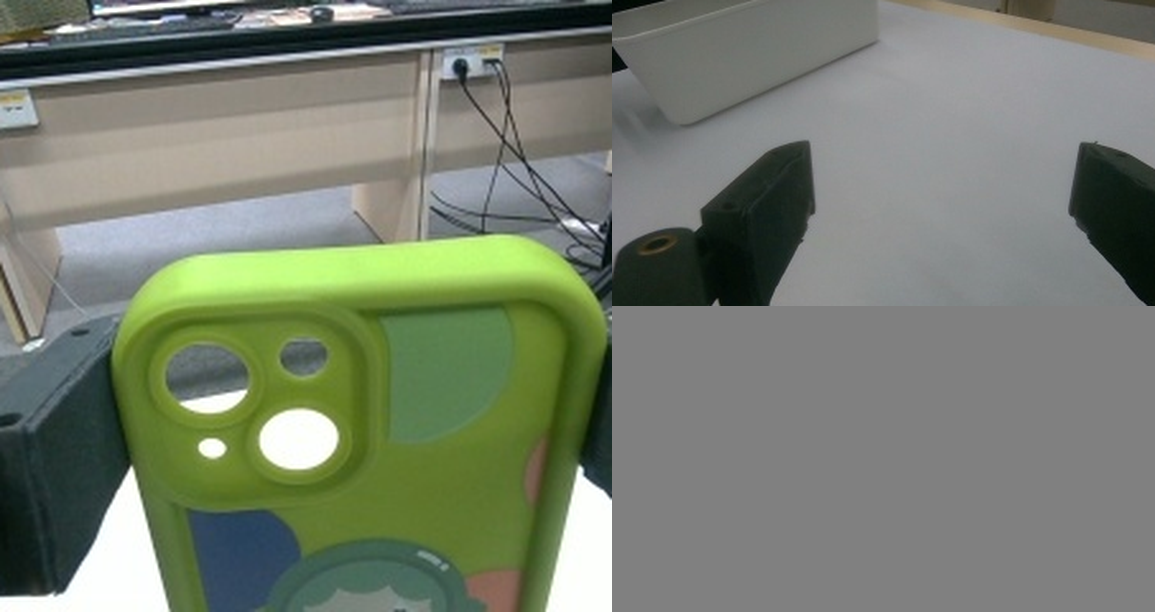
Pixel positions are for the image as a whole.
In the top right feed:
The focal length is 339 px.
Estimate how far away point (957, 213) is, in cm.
22.3
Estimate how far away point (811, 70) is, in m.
0.405
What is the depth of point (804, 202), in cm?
8.8
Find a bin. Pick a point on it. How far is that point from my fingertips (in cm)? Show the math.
Where the fingertips would meet: at (937, 156), depth: about 11.2 cm
Bin: at (754, 36), depth: about 33.3 cm
Ahead = object depth - fingertip depth = 33.3 - 11.2 = 22.1 cm
Right of the fingertips: about -16.4 cm
Down from the fingertips: about -10.5 cm
Total distance = sqrt(ahead^2 + right^2 + down^2) = sqrt(22.1^2 + (-16.4)^2 + (-10.5)^2) = 29.5 cm
